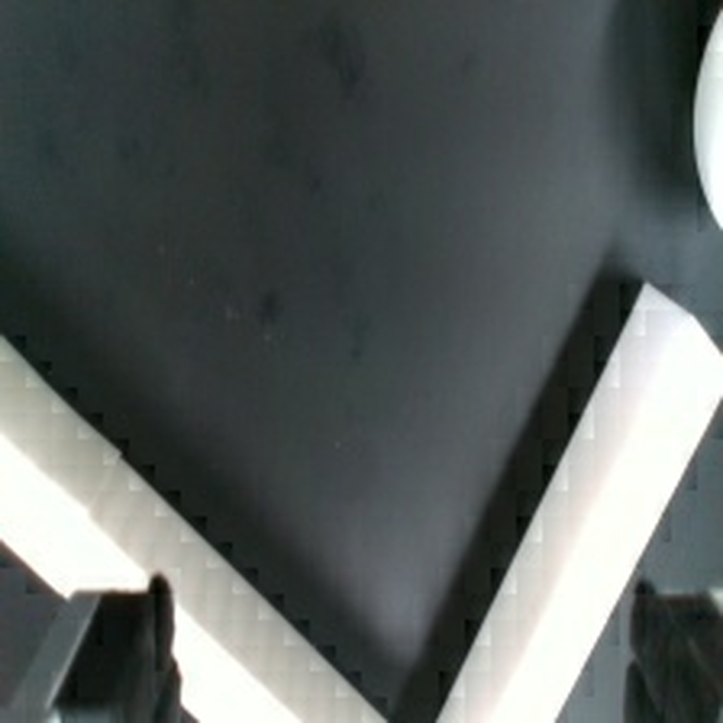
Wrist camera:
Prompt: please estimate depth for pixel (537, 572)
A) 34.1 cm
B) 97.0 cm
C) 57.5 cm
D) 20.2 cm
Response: D

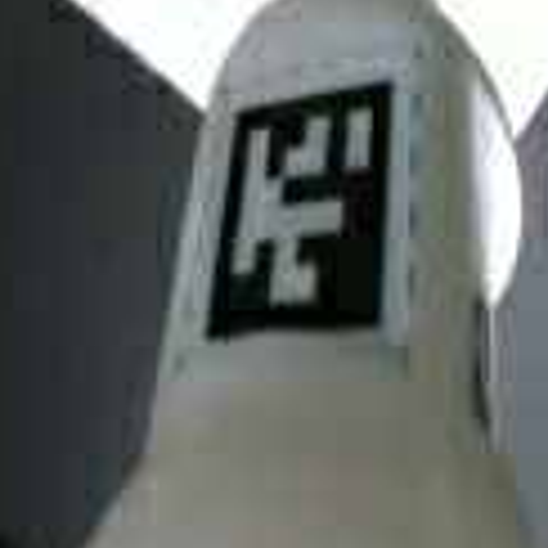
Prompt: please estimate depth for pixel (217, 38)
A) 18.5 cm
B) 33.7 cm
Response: A

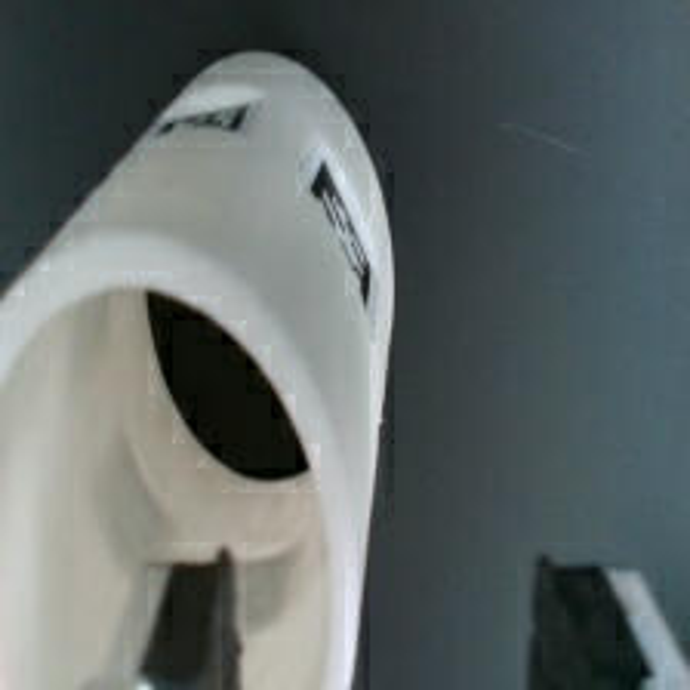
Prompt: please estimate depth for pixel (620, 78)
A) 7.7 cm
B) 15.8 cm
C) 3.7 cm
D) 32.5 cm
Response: B

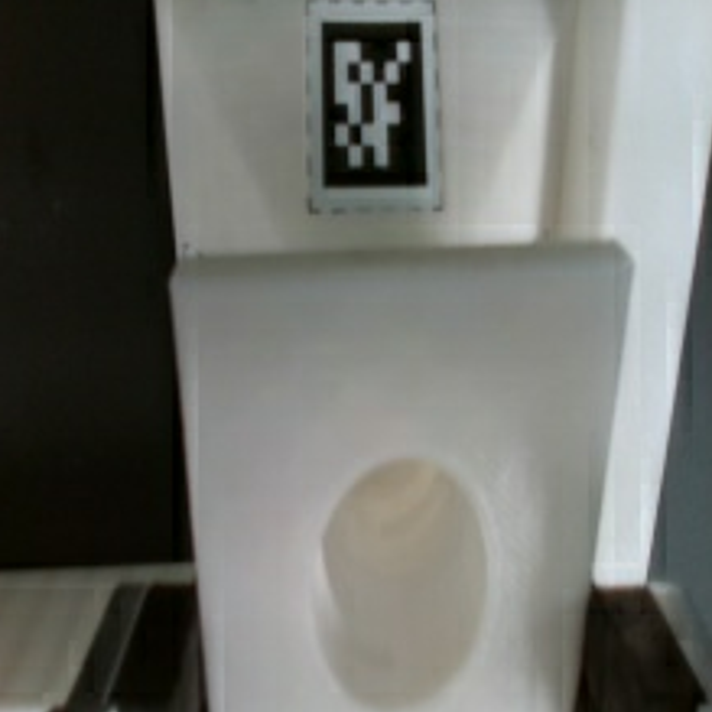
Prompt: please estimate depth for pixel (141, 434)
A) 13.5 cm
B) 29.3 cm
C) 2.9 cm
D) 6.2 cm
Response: A

